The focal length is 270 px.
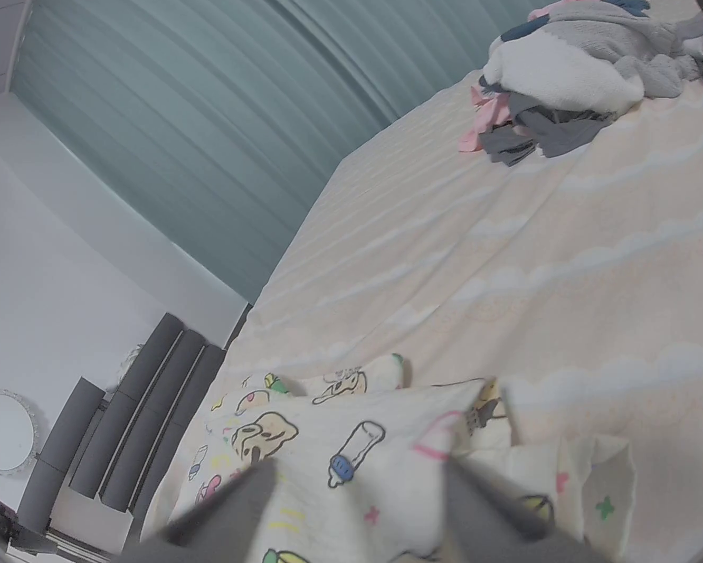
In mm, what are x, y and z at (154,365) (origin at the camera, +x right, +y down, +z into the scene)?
(-1217, 487, 1398)

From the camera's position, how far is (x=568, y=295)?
0.425 ft

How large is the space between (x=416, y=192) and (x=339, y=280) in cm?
16.6

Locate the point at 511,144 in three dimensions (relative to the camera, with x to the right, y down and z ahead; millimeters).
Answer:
(174, -153, 263)

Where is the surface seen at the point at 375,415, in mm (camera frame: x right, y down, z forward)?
(12, 65, 122)

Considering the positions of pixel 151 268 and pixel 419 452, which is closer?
pixel 419 452

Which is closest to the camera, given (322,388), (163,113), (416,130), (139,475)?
(322,388)

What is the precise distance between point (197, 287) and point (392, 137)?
1.660 m

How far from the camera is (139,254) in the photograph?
1.554 metres

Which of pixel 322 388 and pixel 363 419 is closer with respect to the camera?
pixel 363 419

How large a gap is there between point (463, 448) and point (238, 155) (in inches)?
65.82

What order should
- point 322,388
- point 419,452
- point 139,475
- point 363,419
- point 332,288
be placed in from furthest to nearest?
1. point 139,475
2. point 332,288
3. point 322,388
4. point 363,419
5. point 419,452

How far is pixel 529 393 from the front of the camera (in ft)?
0.362

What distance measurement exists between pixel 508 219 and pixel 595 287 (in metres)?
0.100

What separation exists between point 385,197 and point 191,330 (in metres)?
1.742

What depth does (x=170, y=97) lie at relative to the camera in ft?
3.851

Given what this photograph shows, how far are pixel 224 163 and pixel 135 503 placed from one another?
196.6cm

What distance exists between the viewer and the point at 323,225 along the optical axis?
0.615 metres

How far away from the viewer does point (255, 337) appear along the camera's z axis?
436mm

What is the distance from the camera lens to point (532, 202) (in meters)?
0.201

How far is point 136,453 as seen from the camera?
105.8 centimetres

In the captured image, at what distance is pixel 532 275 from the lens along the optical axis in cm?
15.4

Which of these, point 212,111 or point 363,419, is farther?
point 212,111
